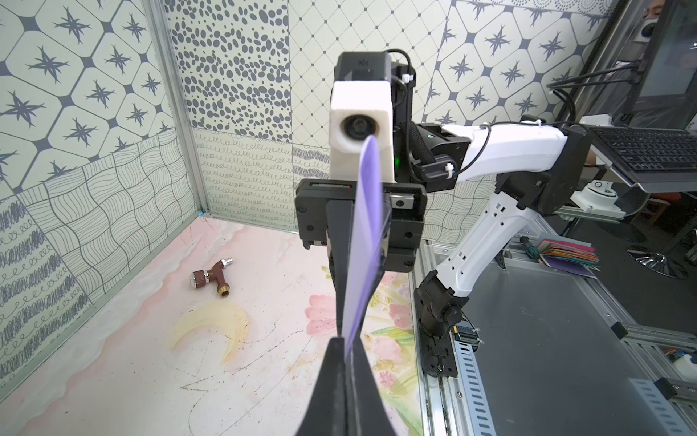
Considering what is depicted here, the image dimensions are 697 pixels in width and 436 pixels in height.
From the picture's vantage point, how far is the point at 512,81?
578 millimetres

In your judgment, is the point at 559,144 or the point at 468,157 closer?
the point at 468,157

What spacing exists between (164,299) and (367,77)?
67.8 centimetres

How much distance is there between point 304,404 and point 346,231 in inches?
16.76

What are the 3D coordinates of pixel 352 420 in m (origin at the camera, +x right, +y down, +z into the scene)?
(0.002, 0.048, 0.061)

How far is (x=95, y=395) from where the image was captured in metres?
0.424

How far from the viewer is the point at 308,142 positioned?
2.367 feet

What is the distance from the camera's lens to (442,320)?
0.500 meters

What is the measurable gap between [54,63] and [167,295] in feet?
1.555

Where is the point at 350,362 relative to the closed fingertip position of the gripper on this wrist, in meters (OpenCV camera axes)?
(0.002, -0.005, -0.016)

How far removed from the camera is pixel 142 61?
23.85 inches

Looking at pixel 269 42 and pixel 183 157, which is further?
pixel 183 157

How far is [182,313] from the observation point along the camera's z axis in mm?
555

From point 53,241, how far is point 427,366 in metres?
0.778

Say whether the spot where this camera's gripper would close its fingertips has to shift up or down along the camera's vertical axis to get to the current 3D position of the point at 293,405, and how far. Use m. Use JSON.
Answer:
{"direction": "down", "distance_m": 0.275}

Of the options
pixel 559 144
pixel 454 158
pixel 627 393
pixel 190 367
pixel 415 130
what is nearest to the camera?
pixel 415 130

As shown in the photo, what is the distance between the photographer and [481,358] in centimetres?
53.8

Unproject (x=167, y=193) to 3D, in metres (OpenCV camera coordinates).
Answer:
(-0.531, -0.053, 0.740)

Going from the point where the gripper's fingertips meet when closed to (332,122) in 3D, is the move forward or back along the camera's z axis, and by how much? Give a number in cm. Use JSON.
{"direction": "forward", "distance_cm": 3.7}

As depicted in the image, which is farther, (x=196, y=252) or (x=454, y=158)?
(x=196, y=252)

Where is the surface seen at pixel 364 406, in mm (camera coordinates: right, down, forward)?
(5, 46, 62)

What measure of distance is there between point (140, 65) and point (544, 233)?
126.5 cm

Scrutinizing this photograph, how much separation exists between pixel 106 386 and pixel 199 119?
0.633 metres

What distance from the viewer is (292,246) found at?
75.7 cm

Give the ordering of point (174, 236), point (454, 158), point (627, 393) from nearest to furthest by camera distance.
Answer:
point (454, 158) < point (627, 393) < point (174, 236)

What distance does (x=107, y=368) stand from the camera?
45.6 cm

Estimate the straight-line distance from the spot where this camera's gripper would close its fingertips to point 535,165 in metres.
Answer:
0.385
